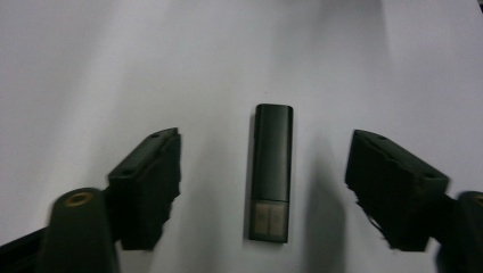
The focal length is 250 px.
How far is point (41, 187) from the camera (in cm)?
11.1
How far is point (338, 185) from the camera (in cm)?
11.3
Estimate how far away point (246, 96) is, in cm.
13.2
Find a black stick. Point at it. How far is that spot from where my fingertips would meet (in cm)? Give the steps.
Where the fingertips would meet: at (262, 153), depth ≈ 11.4 cm
Black stick: at (271, 171), depth ≈ 10.6 cm
Forward = object depth - fingertip depth = 10.6 - 11.4 = -0.8 cm
Right of the fingertips ≈ 0.3 cm
Down from the fingertips ≈ 0.7 cm
Distance = sqrt(forward^2 + right^2 + down^2) = sqrt((-0.8)^2 + 0.3^2 + 0.7^2) = 1.1 cm
